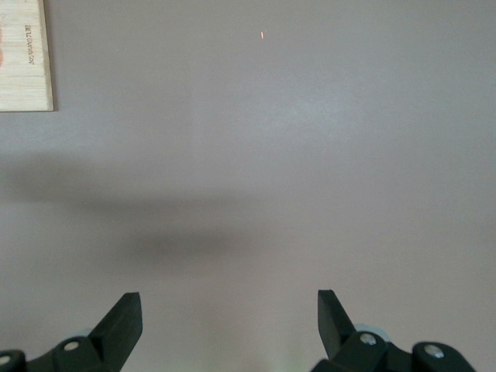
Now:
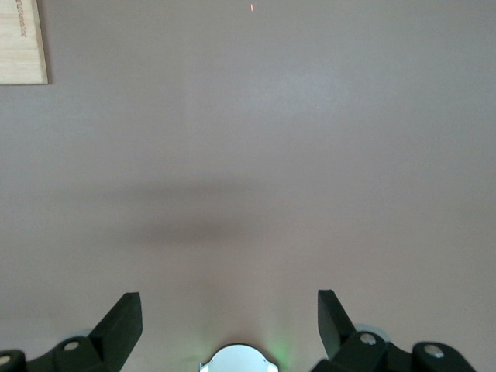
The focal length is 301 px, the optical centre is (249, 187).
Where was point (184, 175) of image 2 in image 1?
[190, 205]
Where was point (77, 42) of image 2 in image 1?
[85, 69]
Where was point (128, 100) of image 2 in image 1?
[134, 127]
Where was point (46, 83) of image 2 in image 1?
[51, 109]
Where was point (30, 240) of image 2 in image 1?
[28, 271]
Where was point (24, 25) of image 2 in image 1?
[32, 53]
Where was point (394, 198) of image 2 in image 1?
[411, 231]
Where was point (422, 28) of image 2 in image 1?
[438, 55]
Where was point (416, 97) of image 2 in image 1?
[433, 125]
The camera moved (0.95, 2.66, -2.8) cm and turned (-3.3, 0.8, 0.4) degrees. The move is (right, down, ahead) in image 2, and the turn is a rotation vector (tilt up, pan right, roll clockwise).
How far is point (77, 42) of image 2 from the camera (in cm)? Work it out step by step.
In image 1: (85, 69)
Lens distortion: small
Without the rotation = (85, 69) rotated by (3.3, -0.8, -0.4) degrees = (74, 49)
Disparity in y = 49 - 42 = 7 px, too small to triangulate
Depth ≈ 59.3 cm
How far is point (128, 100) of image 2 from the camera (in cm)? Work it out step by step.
In image 1: (134, 127)
Lens distortion: small
Without the rotation = (134, 127) rotated by (3.3, -0.8, -0.4) degrees = (127, 109)
Disparity in y = 109 - 100 = 9 px, too small to triangulate
Depth ≈ 61.3 cm
